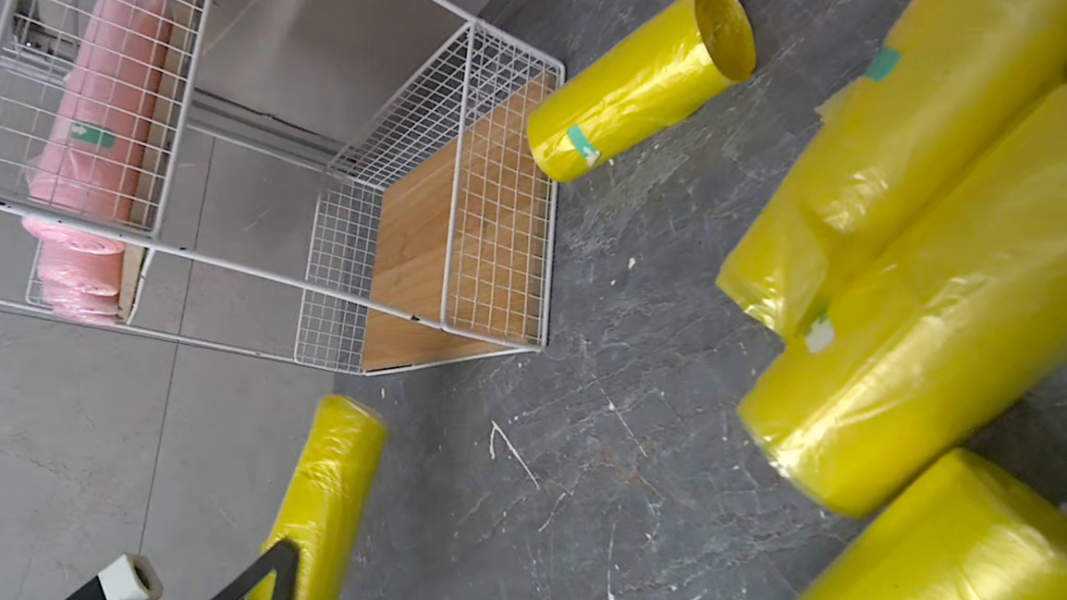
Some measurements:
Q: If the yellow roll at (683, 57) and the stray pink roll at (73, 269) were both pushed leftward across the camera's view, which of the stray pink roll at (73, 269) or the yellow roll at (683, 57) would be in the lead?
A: the stray pink roll
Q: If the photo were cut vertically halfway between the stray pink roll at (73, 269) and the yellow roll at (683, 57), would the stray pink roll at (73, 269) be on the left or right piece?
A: left
